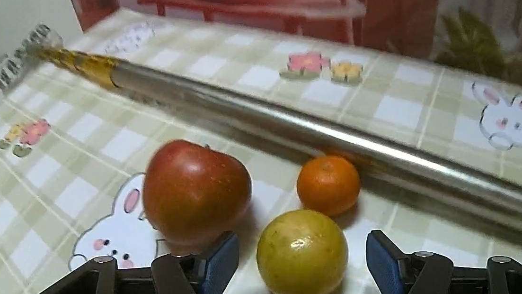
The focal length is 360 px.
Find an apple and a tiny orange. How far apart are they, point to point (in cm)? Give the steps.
Apple: pixel (196, 190), depth: about 17.5 cm
Tiny orange: pixel (328, 186), depth: about 20.2 cm
Difference across the image: about 6.8 cm
Depth difference = 20.2 - 17.5 = 2.7 cm
Distance = sqrt(difference across the image^2 + depth difference^2) = sqrt(6.8^2 + 2.7^2) = 7.3 cm
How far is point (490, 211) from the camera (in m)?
0.188
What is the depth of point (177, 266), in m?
0.092
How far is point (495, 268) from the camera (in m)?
0.084
